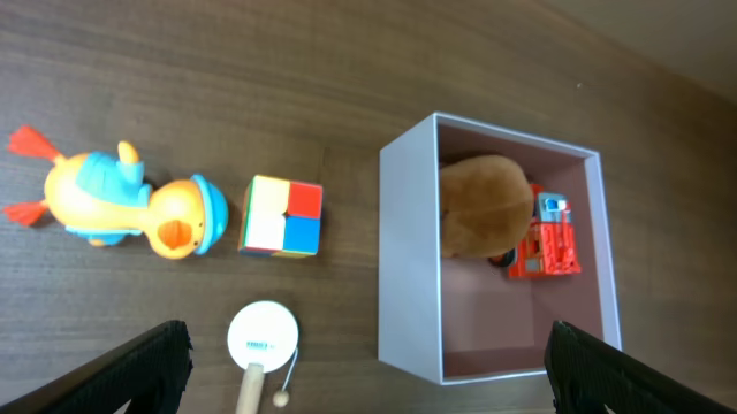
Measured from the fingertips, the colour cube is 0.179 metres away.
Measured from the fingertips, the glossy yellow-and-blue toy is 0.200 metres away.
Measured from the fingertips, the brown plush is 0.233 metres away.
